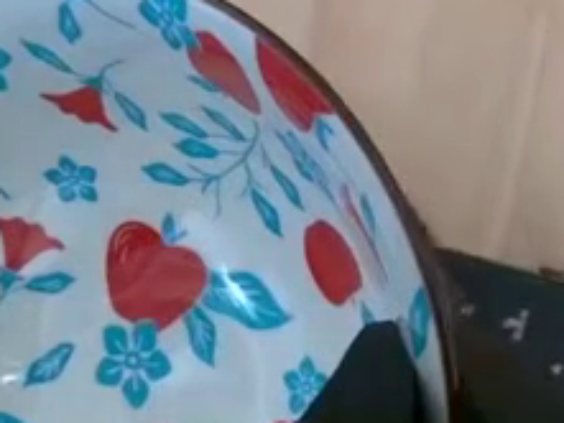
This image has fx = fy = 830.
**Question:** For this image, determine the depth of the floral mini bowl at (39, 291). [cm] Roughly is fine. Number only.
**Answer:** 15

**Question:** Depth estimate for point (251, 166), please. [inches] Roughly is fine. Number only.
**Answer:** 5

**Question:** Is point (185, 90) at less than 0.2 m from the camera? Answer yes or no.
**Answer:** yes

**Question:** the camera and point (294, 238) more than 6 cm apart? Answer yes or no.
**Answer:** yes

